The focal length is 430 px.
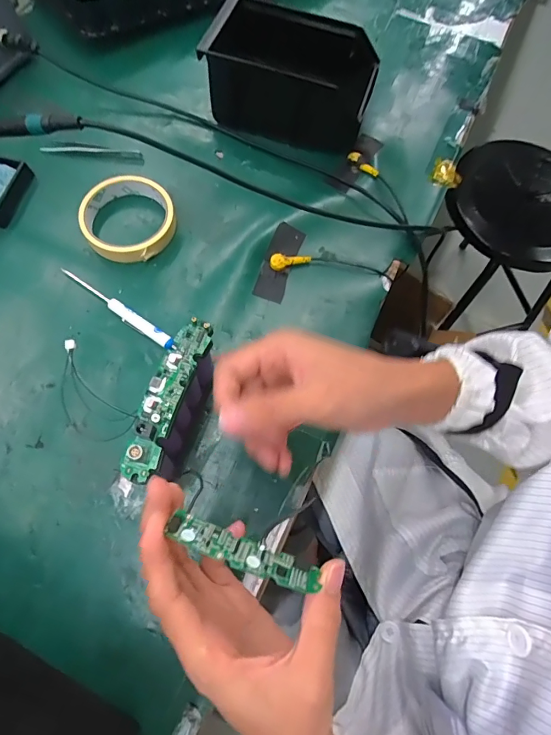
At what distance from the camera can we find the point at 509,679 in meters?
0.31

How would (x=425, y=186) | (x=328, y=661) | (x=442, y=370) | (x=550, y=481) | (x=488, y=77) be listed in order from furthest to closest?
(x=488, y=77), (x=425, y=186), (x=550, y=481), (x=442, y=370), (x=328, y=661)

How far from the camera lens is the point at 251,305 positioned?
0.41m

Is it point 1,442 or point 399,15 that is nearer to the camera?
point 1,442

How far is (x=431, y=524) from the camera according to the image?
1.500 ft

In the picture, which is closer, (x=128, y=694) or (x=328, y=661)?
(x=328, y=661)

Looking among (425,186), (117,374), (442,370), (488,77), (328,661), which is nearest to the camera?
(328,661)

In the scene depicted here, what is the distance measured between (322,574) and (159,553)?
0.08 m

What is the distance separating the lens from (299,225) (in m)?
0.44

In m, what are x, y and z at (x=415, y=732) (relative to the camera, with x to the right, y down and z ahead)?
(0.127, 0.330, 0.389)

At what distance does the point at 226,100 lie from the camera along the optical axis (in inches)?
18.02

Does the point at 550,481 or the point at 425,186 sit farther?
the point at 425,186

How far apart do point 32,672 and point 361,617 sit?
31.4cm

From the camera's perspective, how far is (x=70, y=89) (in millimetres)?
494

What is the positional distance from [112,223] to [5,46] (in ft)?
0.78

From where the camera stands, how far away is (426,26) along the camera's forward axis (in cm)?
58.7

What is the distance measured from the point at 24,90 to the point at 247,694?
63.5 centimetres

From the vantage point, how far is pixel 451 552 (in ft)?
1.43

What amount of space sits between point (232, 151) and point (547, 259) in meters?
0.68

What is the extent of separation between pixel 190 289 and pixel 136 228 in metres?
0.09

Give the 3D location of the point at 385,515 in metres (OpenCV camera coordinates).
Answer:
(0.118, 0.159, 0.466)

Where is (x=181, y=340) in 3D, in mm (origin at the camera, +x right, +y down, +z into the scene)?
(-68, -20, 312)

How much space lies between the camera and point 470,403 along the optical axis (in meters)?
0.30
